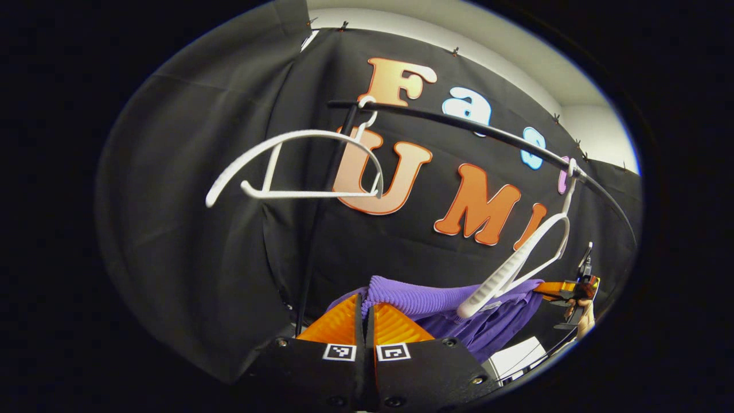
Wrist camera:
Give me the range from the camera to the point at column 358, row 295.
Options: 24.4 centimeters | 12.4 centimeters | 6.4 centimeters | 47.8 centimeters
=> 12.4 centimeters
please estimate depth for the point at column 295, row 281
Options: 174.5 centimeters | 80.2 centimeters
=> 80.2 centimeters
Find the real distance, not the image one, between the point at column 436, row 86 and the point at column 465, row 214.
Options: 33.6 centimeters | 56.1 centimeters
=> 56.1 centimeters
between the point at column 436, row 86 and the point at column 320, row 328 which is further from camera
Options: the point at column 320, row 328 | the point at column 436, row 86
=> the point at column 436, row 86
